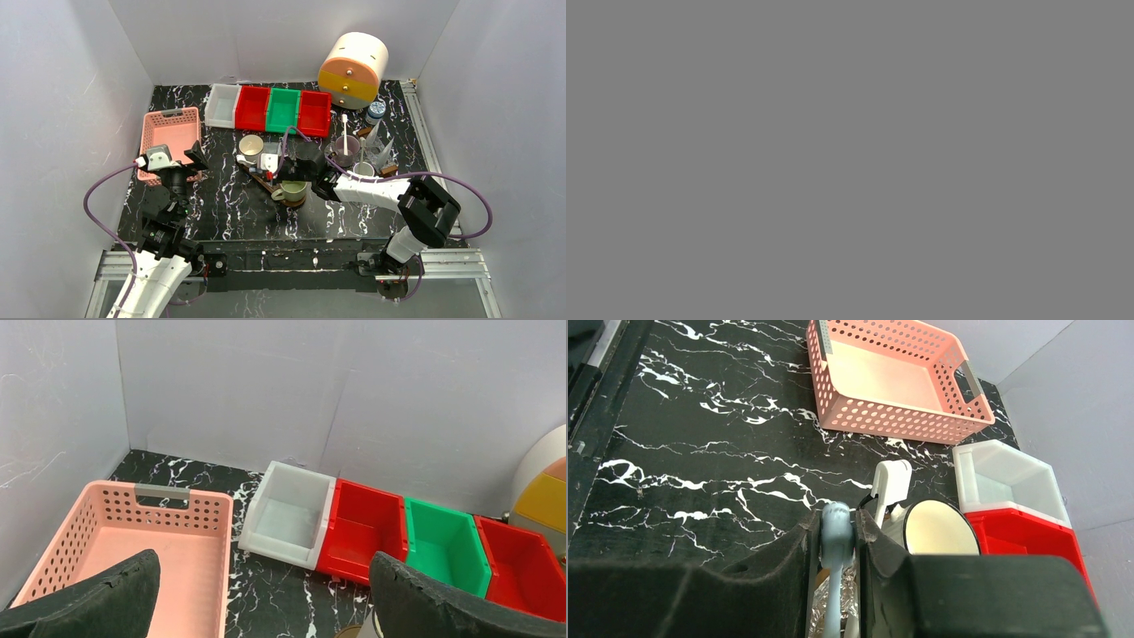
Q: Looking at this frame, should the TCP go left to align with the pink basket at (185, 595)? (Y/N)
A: Y
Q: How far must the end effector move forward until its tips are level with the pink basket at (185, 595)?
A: 141 mm forward.
